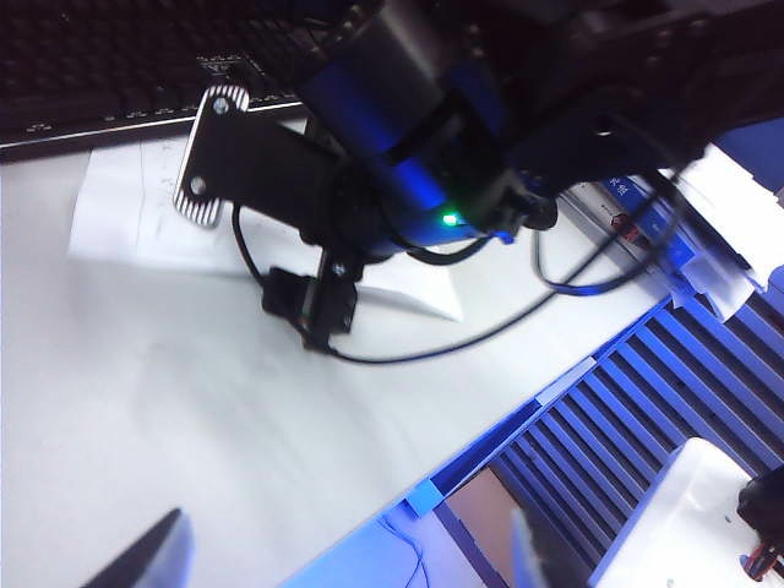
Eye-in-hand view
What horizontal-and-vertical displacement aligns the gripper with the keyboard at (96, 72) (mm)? 220 mm to the left and 23 mm up in the gripper frame.
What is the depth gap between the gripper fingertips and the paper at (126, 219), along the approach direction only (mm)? The paper at (126, 219): 291 mm.
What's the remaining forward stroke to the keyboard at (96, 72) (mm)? 374 mm from the fingertips.
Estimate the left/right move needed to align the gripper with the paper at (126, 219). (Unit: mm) 181 mm to the left, approximately.
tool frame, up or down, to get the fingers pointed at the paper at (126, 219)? For pointing at the paper at (126, 219), the required vertical shift in the tool frame is down.
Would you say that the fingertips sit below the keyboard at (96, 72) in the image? Yes.
